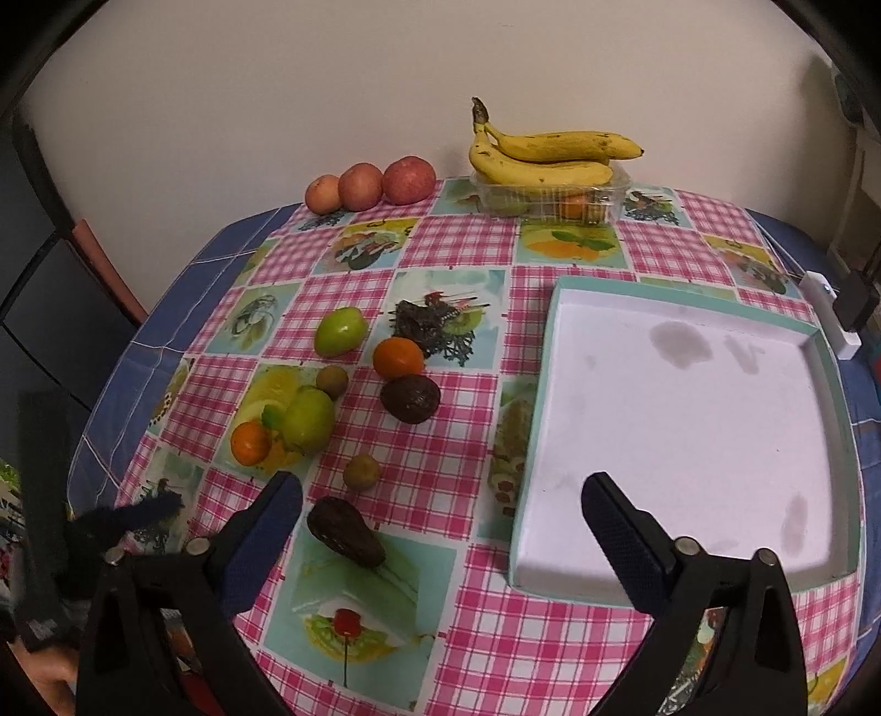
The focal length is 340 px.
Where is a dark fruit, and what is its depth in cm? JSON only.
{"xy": [411, 399], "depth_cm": 22.1}
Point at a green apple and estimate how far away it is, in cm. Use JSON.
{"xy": [341, 331], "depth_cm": 27.4}
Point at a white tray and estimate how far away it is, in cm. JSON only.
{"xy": [708, 406], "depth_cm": 19.0}
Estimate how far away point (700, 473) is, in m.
0.168
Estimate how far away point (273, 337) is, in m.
0.337
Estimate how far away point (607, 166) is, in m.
0.305
